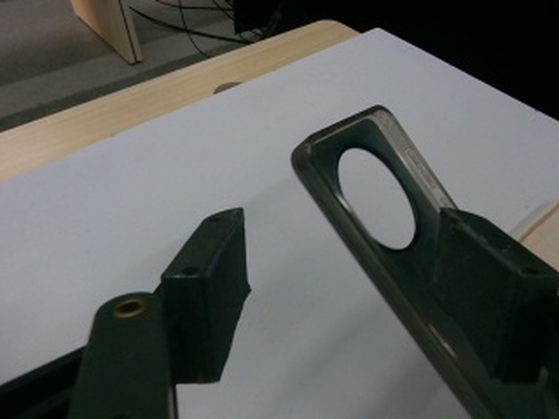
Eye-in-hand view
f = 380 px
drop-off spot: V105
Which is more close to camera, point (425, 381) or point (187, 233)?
Point (425, 381) is nearer the lens.
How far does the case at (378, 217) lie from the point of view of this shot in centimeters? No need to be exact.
That's 32 cm.
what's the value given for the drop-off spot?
the drop-off spot is V105.
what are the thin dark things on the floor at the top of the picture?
black cables
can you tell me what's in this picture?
a robot gripper's dark fingers are over a white-topped table, with a dark, flat, rounded-corner piece that has a big oval hole near one end, and some cables on the floor behind.
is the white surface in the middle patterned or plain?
it's plain white with no pattern, just some soft shadows.
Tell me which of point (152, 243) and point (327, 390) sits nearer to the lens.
Closer: point (327, 390)
